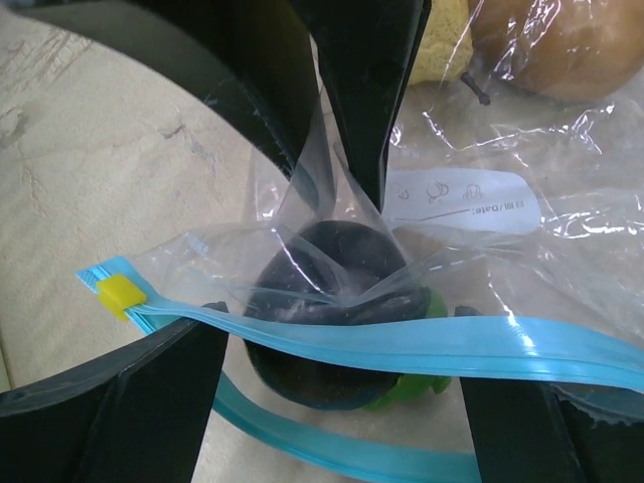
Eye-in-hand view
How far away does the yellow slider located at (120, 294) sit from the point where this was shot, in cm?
13.8cm.
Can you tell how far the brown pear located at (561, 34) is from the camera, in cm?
17.3cm.
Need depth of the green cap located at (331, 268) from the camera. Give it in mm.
141mm.
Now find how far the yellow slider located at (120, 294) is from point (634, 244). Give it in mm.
197mm.
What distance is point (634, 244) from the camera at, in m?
0.172m.
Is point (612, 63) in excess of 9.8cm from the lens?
Yep.
